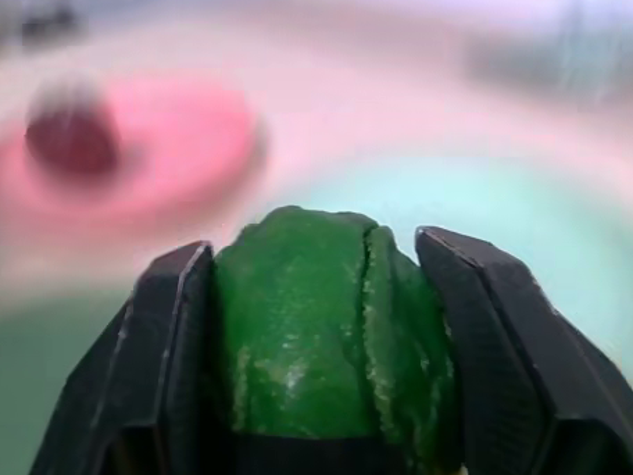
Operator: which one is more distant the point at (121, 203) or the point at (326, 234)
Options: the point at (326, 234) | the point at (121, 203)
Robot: the point at (121, 203)
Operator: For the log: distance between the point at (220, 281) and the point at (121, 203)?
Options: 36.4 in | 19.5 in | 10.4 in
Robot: 10.4 in
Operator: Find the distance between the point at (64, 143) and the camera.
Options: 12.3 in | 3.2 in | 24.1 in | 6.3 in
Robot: 12.3 in
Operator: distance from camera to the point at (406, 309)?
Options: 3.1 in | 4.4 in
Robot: 3.1 in
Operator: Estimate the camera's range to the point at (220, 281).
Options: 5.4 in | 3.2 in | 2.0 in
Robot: 3.2 in
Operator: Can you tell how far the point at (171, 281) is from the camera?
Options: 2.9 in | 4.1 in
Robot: 2.9 in
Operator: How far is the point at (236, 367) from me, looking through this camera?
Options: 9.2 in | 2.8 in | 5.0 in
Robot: 2.8 in
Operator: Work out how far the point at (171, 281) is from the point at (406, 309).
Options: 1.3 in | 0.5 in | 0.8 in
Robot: 1.3 in
